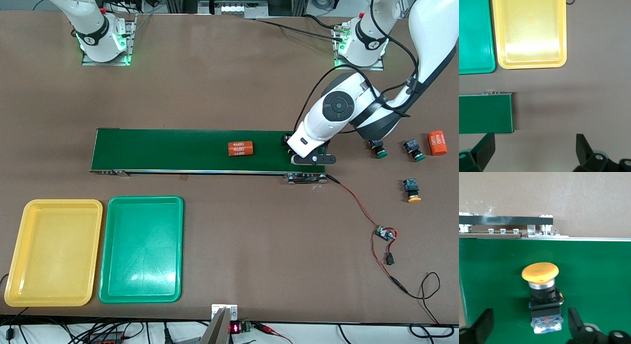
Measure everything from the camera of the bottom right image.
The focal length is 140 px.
Given the yellow-capped button at (540, 290) and the dark-green belt at (603, 280), the farther one from the lens is the dark-green belt.
From the lens, the spot at (567, 236) is about six inches away.
Relative to the camera, the spot at (491, 318) sits at a depth of six inches.
The z-distance from the camera to the spot at (612, 218) is nine inches.
The camera sees the spot at (530, 196) at a depth of eight inches.
The estimated depth of the spot at (529, 220) from the camera is seven inches.
By my estimate, the spot at (492, 306) is seven inches from the camera.
From the lens, the spot at (610, 290) is about seven inches away.
